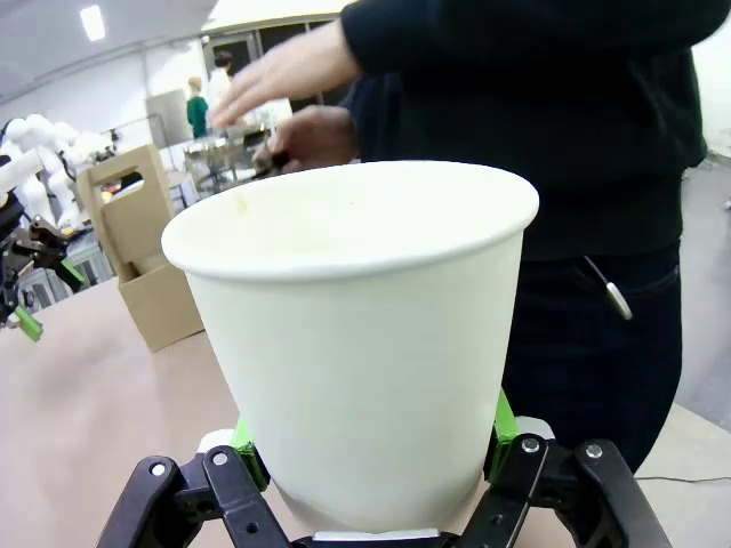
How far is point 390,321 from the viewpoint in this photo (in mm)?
67

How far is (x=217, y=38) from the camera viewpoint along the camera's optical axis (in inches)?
188.11

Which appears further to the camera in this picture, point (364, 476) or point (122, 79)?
point (122, 79)

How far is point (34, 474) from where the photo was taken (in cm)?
27.1

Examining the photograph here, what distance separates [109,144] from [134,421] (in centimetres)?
198.6

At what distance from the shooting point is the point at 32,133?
55.73 inches

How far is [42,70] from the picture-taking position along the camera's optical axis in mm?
3534

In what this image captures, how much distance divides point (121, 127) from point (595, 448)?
5942mm

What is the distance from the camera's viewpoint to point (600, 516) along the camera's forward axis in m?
0.076

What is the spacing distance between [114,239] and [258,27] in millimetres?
5858

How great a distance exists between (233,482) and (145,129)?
5.887 metres

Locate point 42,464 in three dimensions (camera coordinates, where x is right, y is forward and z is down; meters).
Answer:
(-0.307, 0.284, 0.171)

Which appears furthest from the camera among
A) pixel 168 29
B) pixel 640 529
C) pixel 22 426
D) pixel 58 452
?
pixel 168 29

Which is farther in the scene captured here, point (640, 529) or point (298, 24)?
point (298, 24)

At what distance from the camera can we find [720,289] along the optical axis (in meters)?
1.682

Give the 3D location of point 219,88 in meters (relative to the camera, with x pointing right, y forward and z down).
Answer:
(-1.354, 3.434, -1.819)

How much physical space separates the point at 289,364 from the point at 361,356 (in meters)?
0.013

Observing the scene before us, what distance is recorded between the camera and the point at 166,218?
0.486m

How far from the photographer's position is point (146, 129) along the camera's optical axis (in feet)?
15.666

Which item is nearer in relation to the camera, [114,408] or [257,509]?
[257,509]

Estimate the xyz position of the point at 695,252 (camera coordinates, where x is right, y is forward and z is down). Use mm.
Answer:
(2086, 2058, -199)

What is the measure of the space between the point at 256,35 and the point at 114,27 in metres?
2.139

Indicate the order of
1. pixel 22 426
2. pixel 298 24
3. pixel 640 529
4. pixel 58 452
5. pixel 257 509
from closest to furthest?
pixel 640 529, pixel 257 509, pixel 58 452, pixel 22 426, pixel 298 24
